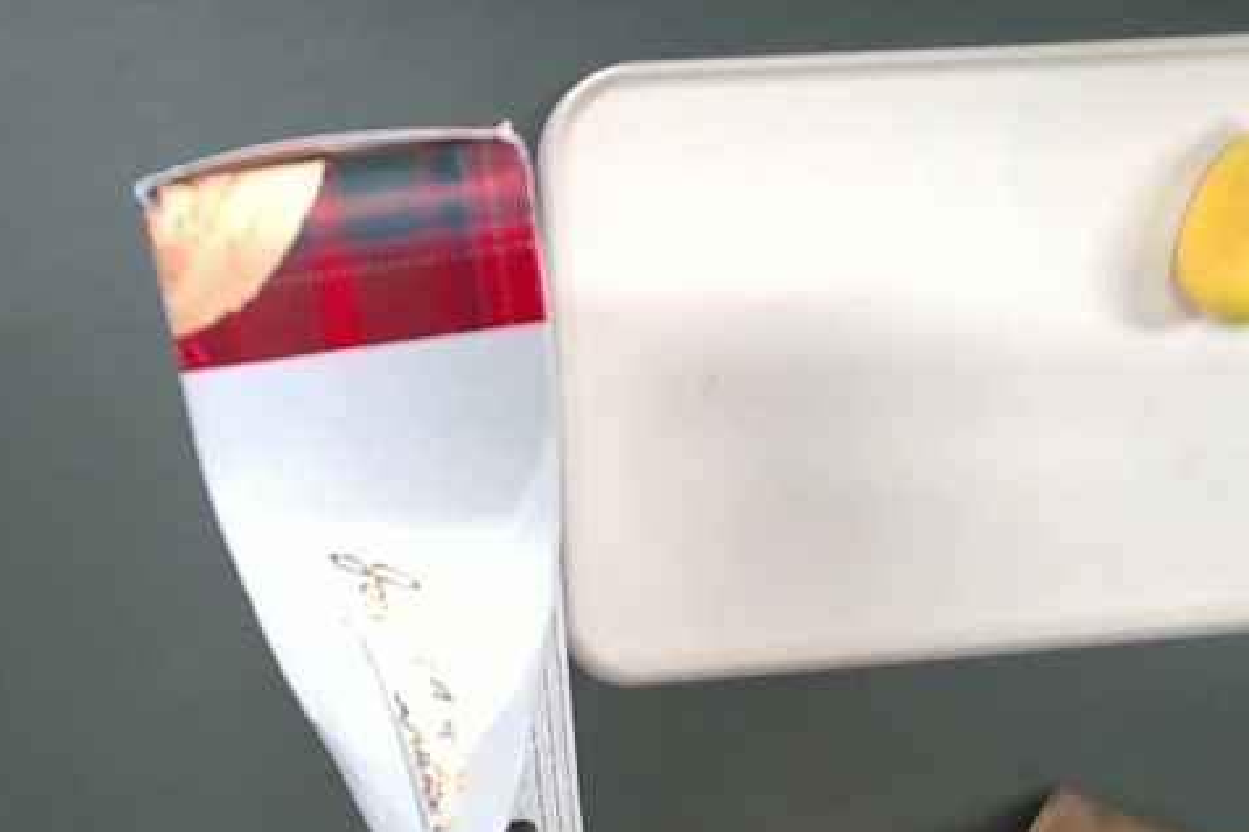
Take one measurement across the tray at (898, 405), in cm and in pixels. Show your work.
Real span ≈ 26.7 cm
Edge pixels: (955, 51), (984, 651)
Span in pixels = √((984 - 955)² + (651 - 51)²) = 601 px
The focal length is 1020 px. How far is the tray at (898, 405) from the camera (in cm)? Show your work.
Distance = focal length · real span / span in pixels = 1020 · 26.7 / 601 = 45.3 cm
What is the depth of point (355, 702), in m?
0.122
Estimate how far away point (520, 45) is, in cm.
39.0
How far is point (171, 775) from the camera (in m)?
0.471
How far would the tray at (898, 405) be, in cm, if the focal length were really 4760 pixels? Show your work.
Distance = focal length · real span / span in pixels = 4760 · 26.7 / 601 = 211.5 cm
